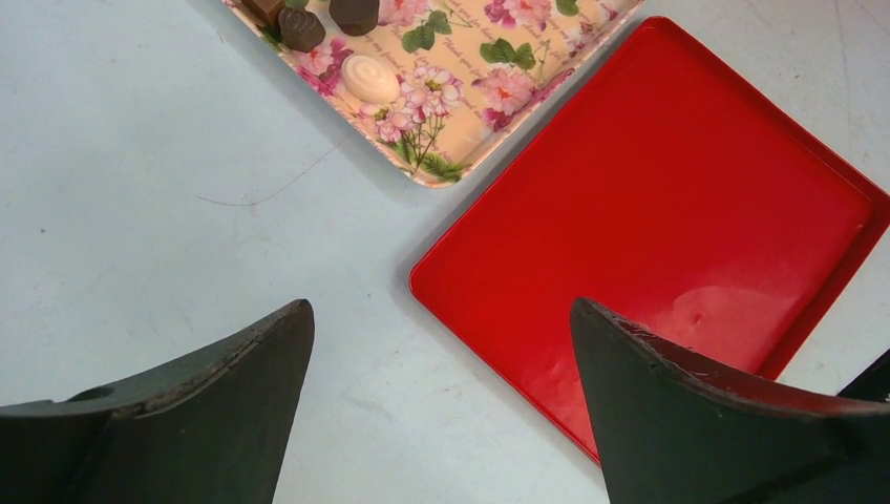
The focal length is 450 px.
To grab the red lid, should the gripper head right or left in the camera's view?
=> Right
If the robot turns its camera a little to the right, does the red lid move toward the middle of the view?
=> Yes
